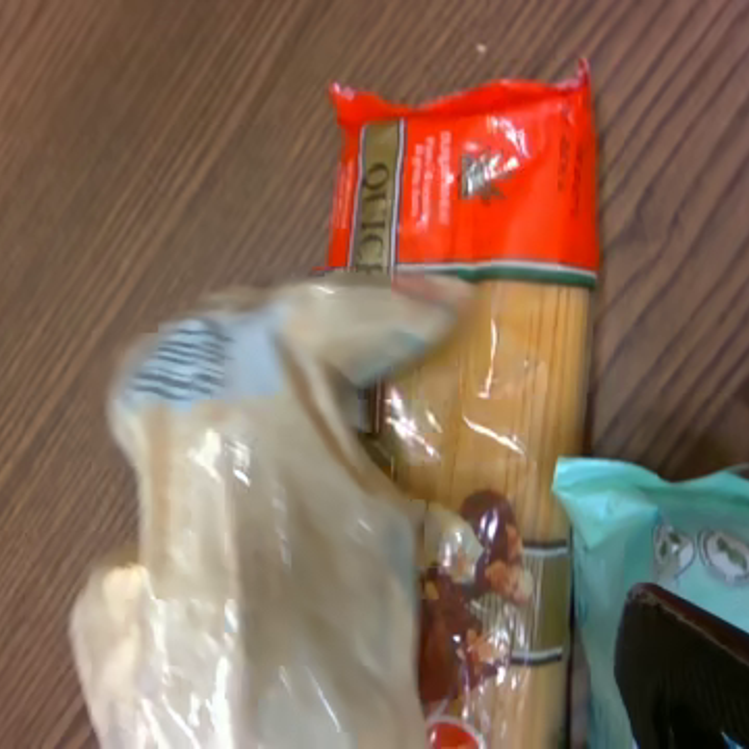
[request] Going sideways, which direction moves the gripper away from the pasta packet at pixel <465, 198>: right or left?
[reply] left
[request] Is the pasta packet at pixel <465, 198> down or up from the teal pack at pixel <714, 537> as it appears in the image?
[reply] up
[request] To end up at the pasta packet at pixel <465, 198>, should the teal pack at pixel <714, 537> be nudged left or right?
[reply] left
